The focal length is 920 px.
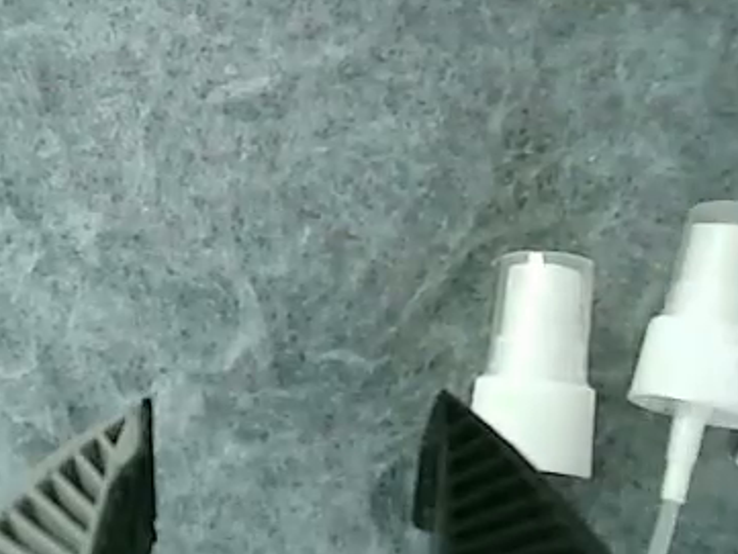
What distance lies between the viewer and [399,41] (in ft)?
0.646

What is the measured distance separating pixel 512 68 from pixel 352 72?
0.109ft

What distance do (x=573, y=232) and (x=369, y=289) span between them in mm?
44

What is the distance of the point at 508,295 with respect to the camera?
18.1 cm

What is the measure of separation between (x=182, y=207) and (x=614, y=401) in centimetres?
9.5

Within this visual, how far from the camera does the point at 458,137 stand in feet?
0.640

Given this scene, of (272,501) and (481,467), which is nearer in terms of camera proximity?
(481,467)

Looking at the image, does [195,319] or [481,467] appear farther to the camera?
[195,319]

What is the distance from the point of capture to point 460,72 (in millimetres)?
198

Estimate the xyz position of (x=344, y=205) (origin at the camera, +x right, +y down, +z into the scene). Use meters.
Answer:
(-0.005, -0.014, 0.188)

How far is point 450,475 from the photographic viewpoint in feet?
0.385

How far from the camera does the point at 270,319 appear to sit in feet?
0.597

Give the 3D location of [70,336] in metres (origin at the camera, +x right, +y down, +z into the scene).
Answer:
(-0.059, 0.012, 0.176)

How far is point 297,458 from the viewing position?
0.179 meters

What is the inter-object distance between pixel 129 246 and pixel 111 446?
70 millimetres

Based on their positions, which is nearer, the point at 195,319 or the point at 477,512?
the point at 477,512

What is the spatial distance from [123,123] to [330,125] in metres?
0.042

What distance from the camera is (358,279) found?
0.610 feet

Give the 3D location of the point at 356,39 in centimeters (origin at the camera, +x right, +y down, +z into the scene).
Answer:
(-0.3, -4.9, 19.5)

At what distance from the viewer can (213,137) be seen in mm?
187
